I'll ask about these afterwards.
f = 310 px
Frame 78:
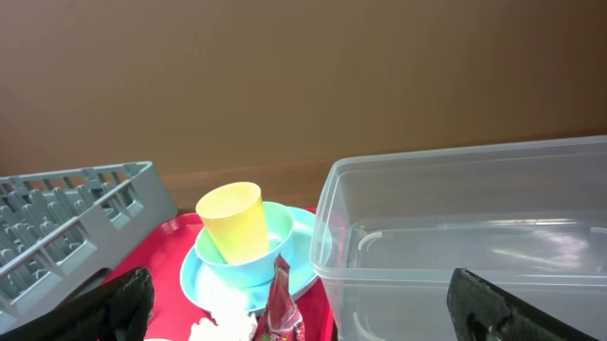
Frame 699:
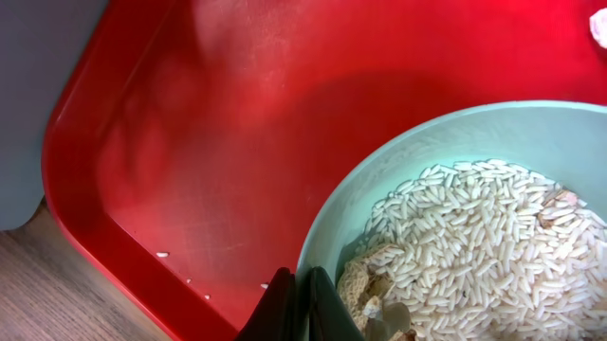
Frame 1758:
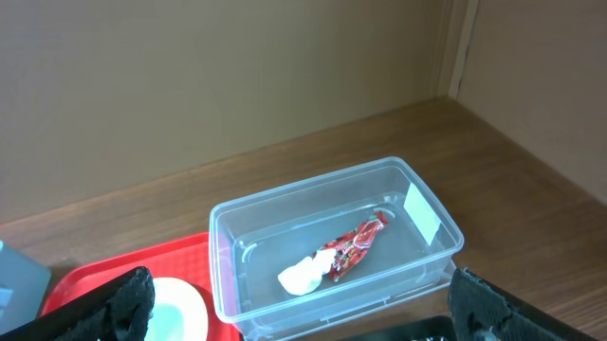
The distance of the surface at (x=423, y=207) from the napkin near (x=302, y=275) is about 203 millimeters.
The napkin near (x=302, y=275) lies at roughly 433 millimeters from the camera.
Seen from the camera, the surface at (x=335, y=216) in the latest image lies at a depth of 544 millimeters.
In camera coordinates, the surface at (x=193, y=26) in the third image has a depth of 531 millimeters.
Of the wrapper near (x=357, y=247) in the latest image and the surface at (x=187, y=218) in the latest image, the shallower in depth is the wrapper near (x=357, y=247) in the latest image.
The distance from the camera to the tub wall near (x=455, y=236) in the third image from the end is 355 millimeters.
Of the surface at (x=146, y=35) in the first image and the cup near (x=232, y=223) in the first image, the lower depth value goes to the cup near (x=232, y=223) in the first image.
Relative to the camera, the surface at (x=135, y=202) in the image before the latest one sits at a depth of 151 millimeters.
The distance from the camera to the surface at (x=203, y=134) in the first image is 657 millimeters.
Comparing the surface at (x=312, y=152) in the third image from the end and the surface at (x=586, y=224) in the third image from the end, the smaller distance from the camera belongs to the surface at (x=586, y=224) in the third image from the end.
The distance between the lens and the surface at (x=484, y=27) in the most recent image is 642 millimeters.
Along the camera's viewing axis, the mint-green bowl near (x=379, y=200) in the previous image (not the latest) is 113 millimeters out.
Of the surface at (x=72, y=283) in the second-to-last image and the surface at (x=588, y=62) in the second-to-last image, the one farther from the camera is the surface at (x=72, y=283) in the second-to-last image.
